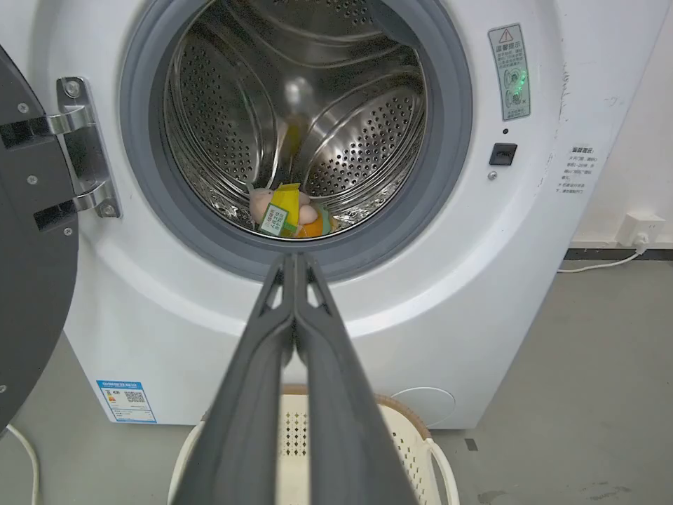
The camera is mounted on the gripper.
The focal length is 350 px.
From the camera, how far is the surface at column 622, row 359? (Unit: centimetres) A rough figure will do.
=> 78 centimetres.
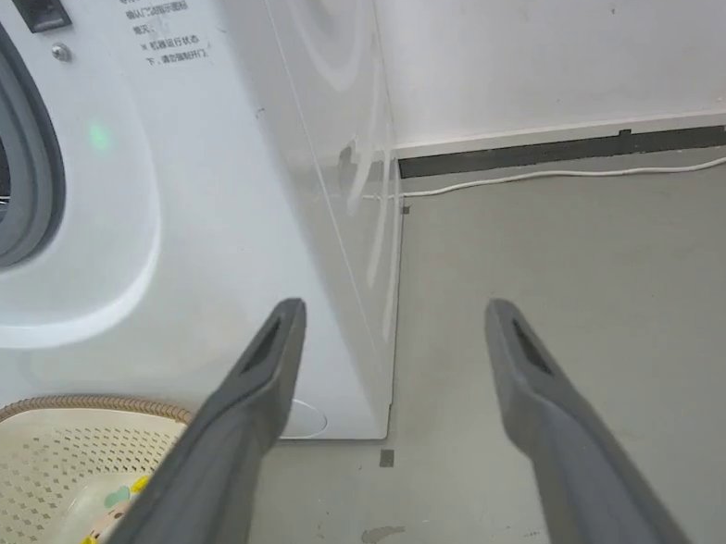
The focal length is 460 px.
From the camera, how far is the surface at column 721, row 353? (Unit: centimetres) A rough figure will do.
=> 52 centimetres.
